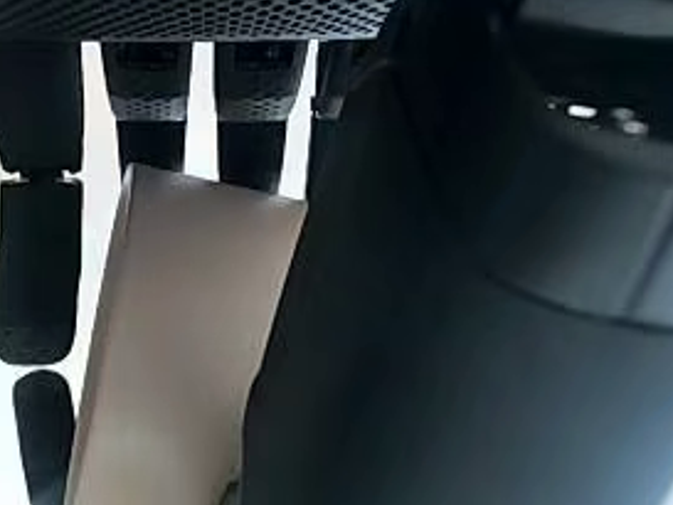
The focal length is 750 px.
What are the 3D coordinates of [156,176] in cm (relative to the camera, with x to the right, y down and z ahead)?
(-3.4, -1.4, 13.7)

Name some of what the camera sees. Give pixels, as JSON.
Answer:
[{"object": "mug", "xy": [166, 385]}]

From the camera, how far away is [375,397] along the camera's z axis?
7.4 cm

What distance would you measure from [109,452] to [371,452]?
73 mm

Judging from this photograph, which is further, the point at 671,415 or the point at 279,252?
the point at 279,252

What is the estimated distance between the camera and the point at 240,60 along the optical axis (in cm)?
14.6

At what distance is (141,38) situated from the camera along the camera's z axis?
10.7cm

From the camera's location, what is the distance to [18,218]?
14.3cm

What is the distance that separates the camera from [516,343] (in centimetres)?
6.6

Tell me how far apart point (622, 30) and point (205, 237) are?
9.0 centimetres

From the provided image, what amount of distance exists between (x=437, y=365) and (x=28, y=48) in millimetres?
91

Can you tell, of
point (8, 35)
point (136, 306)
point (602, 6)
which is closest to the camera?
point (602, 6)

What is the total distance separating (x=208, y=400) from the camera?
13.6 cm

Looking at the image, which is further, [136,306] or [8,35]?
[136,306]

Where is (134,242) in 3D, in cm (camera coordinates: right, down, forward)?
(-3.7, -0.2, 13.4)

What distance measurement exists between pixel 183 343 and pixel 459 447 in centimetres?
7.3

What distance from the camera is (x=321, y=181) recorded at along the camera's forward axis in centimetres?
7.7

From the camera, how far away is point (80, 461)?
133mm
